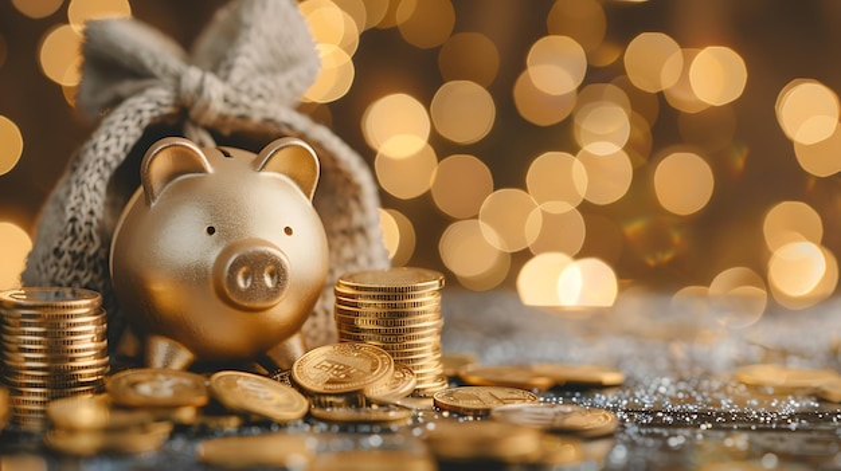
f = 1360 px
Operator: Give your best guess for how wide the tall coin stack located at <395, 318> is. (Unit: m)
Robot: 0.025 meters
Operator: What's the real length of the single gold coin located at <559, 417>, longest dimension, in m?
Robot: 0.029 meters
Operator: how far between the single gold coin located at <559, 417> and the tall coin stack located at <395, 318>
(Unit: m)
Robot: 0.053 meters
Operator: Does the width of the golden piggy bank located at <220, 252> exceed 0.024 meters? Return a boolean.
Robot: True
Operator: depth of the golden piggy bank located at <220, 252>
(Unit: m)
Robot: 0.312 meters
